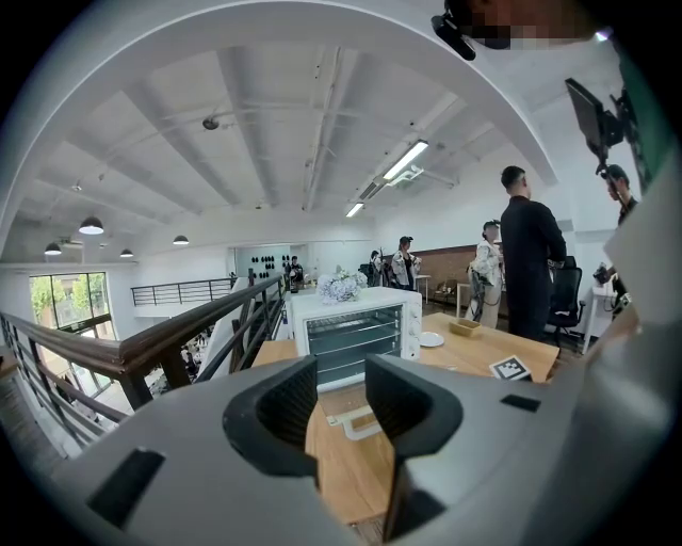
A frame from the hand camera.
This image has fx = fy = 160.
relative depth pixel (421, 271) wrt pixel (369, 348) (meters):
3.9
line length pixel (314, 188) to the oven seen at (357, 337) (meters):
4.6
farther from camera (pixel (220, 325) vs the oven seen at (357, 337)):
pixel (220, 325)
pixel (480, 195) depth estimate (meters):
2.3
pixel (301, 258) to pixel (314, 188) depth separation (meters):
2.3
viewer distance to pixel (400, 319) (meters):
0.5
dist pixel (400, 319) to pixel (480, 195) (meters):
3.6
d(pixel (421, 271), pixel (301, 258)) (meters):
4.5
